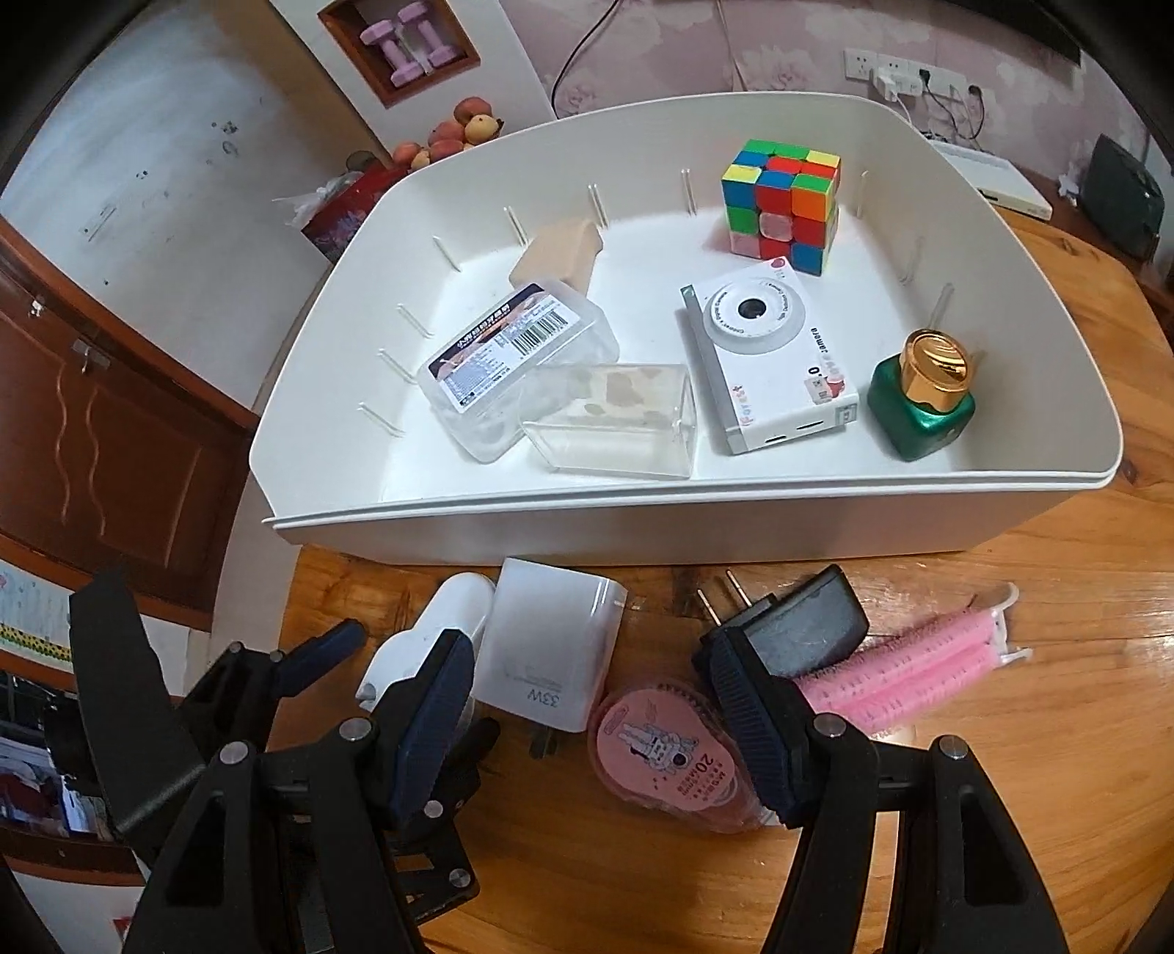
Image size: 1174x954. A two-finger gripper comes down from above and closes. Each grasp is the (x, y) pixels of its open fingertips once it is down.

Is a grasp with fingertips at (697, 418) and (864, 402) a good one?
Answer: No

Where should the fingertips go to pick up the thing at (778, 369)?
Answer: [[667, 359], [852, 358]]

